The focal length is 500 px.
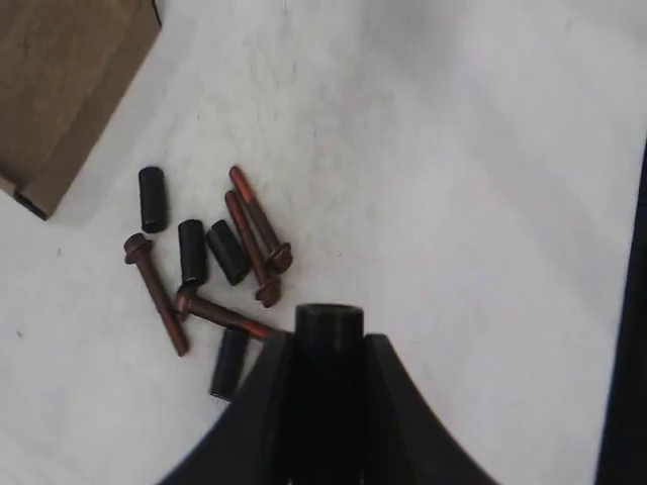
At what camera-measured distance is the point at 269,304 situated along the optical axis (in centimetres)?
31.0

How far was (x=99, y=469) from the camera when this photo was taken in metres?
0.28

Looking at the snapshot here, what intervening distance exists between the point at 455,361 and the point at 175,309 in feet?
0.57

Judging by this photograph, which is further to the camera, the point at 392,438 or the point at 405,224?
the point at 405,224

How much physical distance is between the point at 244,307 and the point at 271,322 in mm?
19

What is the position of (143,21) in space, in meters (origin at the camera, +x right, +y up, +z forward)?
(-0.126, 0.139, 0.350)

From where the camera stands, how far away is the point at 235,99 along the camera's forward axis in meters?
0.35

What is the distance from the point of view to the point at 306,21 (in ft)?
1.21

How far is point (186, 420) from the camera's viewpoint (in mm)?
289

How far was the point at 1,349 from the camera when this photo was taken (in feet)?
0.97

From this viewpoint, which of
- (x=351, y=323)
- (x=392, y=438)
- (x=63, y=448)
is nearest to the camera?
(x=392, y=438)

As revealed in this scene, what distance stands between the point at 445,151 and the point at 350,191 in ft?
0.23

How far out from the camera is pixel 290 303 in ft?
1.03

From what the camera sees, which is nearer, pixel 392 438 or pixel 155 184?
pixel 392 438

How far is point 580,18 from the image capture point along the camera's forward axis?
37.6 cm

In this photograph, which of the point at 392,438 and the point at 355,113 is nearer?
the point at 392,438

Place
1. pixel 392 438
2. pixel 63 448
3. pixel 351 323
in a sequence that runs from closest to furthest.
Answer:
pixel 392 438 < pixel 351 323 < pixel 63 448

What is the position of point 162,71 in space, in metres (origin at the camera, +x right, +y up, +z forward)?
(-0.114, 0.106, 0.355)

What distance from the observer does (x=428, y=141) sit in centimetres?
34.5

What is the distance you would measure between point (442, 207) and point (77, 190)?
0.24 m

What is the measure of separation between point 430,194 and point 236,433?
27.4 cm

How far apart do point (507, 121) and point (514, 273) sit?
0.11 m

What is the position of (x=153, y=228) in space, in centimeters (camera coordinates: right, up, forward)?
(-10.9, -0.5, 32.0)
